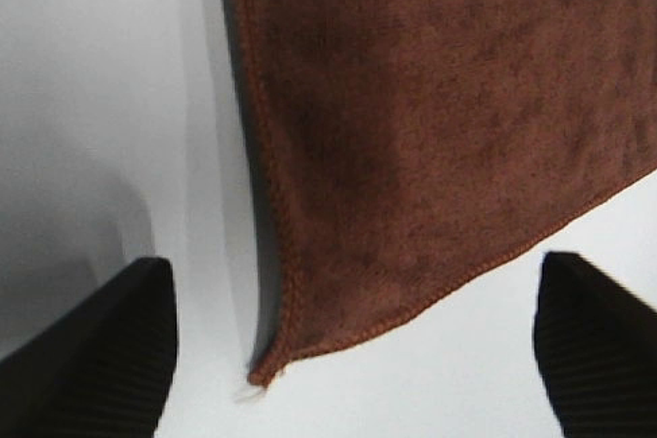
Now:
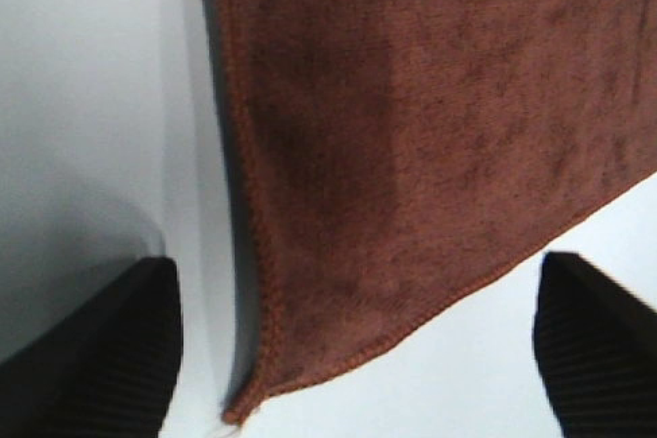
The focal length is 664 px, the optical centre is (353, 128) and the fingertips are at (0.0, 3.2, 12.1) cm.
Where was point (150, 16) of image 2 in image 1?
out of view
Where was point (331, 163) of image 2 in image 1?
[346, 138]
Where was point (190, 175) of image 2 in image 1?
[211, 148]
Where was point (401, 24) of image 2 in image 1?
[411, 5]
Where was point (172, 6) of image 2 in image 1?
out of view
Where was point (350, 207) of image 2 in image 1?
[365, 181]
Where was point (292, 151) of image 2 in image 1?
[307, 125]
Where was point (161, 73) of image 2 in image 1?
[181, 51]
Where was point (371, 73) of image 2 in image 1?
[383, 51]
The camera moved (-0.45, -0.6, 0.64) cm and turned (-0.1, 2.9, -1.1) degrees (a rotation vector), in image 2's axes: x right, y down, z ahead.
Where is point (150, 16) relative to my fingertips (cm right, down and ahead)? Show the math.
Same point in image 1: out of view, so can't triangulate
Depth by eye ≈ 11.1 cm
Right of the camera = (x - centre x) * depth / focal length = (150 - 353) * 11.1 / 664 = -3.4 cm
Down from the camera = (y - centre y) * depth / focal length = (16 - 128) * 11.1 / 664 = -1.9 cm
Offset = (right, down, depth) - fingertips = (-3.4, -1.9, 11.1) - (0.0, 3.2, 12.1) = (-3.4, -5.1, -1.0) cm
Would closing now pinch that exact spot? no
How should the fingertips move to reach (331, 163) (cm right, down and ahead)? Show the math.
Same point in image 1: (346, 138)
Lens distortion: small
Corrected for the turn = (346, 138) rotated by (0.1, -2.9, 1.1) degrees = (312, 136)
Shift in y = 136 - 163 = -27 px
Pixels from centre = 136 - 128 = 8 px
Depth = (focal length * move down - pixels from centre * move ahead) / shift = (664 * (-0.6) - 8 * 0.64) / (-27) = (-398.4 - 5.12) / (-27) = -403.52 / (-27) = 14.9 cm
Right of the camera = (x - centre x) * depth / focal length = (331 - 353) * 14.9 / 664 = -0.5 cm
Down from the camera = (y - centre y) * depth / focal length = (163 - 128) * 14.9 / 664 = 0.8 cm
Offset = (right, down, depth) - fingertips = (-0.5, 0.8, 14.9) - (0.0, 3.2, 12.1) = (-0.5, -2.4, 2.8) cm
Would closing now pinch that exact spot? no
